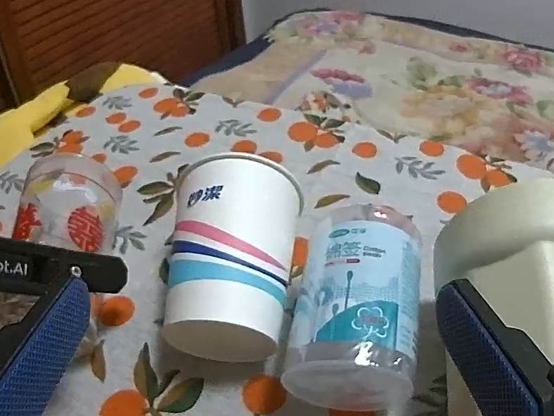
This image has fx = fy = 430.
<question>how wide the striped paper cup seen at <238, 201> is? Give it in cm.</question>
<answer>Maybe 5.3 cm.</answer>
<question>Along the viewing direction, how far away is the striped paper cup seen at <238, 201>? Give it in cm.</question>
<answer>Around 19.8 cm.</answer>
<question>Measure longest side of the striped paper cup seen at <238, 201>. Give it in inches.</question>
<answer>It comes to about 3.9 in.</answer>
